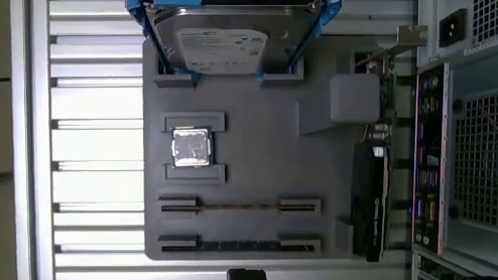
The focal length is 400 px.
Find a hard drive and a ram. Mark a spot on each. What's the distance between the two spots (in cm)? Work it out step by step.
Hard drive: pixel (233, 33), depth ≈ 25.3 cm
Ram: pixel (238, 245), depth ≈ 37.0 cm
Difference across the image ≈ 15.6 cm
Depth difference = 37.0 − 25.3 = 11.7 cm
Distance = √(difference across the image² + depth difference²) = √(15.6² + 11.7²) = 19.5 cm
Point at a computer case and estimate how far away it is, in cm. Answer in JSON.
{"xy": [490, 129], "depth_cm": 26.9}
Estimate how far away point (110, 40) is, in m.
0.37
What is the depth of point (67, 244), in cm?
37.8
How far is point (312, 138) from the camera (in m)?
0.37
